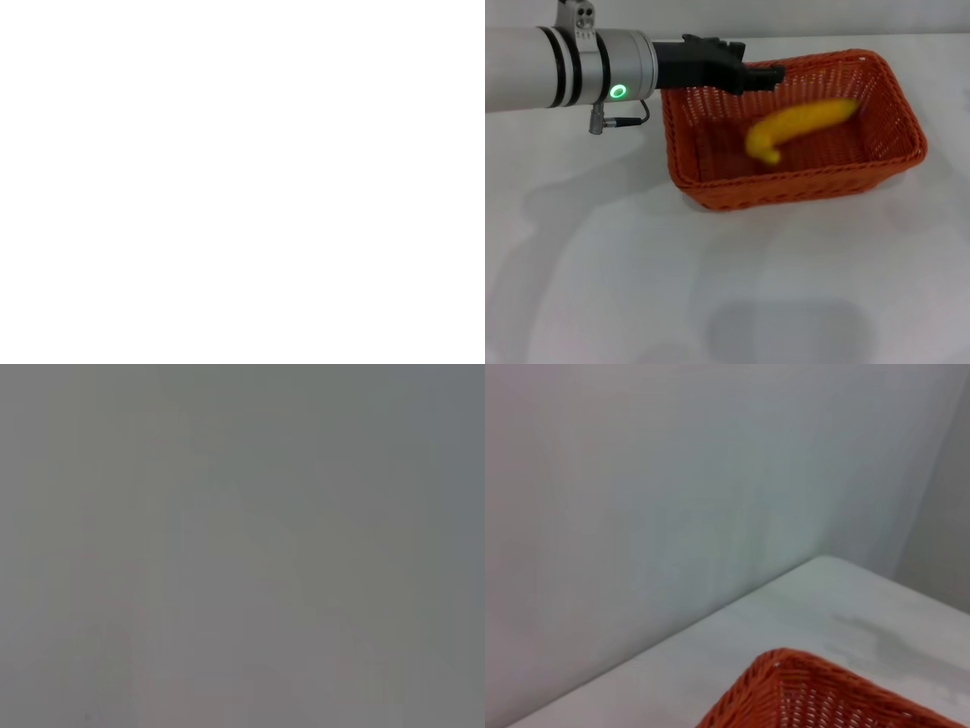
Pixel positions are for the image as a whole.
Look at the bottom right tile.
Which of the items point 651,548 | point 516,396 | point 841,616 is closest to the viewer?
point 516,396

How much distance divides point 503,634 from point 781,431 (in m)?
0.35

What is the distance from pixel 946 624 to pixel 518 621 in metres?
0.53

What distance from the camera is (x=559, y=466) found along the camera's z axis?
32.7 cm

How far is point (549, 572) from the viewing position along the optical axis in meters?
0.36

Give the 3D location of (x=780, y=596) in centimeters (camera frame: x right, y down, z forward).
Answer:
(7.9, 6.5, 62.0)

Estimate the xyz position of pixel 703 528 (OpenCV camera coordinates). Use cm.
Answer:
(-2.0, -2.0, 48.3)

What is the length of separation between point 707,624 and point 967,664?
309mm

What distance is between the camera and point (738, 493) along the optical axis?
19.84 inches

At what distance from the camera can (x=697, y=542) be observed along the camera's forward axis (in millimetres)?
484

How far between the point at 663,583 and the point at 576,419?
197 millimetres

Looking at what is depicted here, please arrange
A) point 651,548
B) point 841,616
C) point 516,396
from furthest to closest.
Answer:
1. point 841,616
2. point 651,548
3. point 516,396

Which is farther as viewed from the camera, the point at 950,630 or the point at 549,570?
the point at 950,630

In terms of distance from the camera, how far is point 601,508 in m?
0.37

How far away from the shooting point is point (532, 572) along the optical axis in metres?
0.34

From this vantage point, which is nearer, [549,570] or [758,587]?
[549,570]

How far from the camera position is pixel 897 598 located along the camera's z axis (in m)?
0.66

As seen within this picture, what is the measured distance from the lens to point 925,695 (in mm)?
491

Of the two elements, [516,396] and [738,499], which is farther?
[738,499]

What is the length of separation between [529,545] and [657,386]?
0.15m

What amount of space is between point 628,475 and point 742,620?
256 millimetres

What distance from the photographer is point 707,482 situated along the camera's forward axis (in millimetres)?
455

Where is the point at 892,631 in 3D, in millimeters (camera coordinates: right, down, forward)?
(215, 105, 586)
